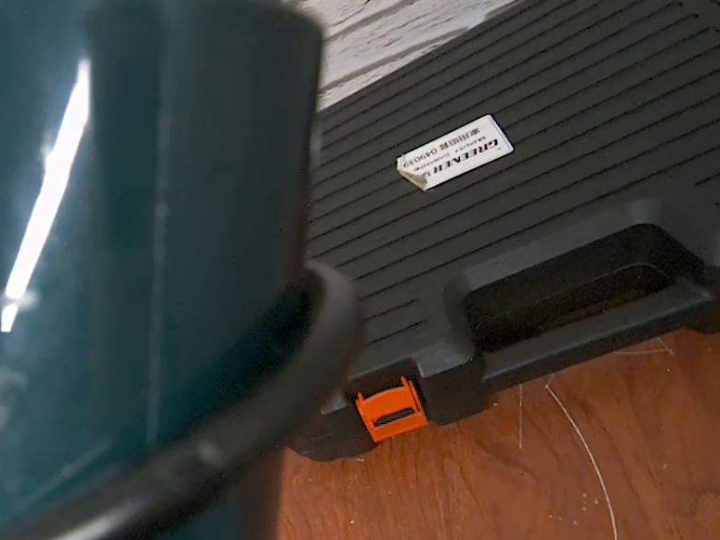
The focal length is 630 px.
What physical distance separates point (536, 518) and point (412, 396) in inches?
3.69

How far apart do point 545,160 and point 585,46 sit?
3.67 inches

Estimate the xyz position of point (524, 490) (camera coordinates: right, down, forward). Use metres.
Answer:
(0.092, 0.126, 0.430)

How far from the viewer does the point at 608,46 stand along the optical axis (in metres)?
0.51

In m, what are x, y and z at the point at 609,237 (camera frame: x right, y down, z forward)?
(0.128, -0.013, 0.432)

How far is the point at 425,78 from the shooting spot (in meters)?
0.55

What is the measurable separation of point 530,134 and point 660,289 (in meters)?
0.12

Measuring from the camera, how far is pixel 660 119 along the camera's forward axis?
0.46 metres

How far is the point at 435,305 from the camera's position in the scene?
42.6 cm

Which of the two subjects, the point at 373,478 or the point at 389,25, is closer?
the point at 373,478

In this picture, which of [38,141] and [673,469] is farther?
[673,469]

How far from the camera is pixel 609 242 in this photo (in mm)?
435

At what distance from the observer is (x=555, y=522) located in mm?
416

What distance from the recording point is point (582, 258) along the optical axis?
1.440 feet

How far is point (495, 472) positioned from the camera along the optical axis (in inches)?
17.29

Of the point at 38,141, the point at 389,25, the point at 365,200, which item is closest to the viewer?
the point at 38,141

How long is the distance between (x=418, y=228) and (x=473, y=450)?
14.0 cm

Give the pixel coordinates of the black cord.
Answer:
(109, 495)
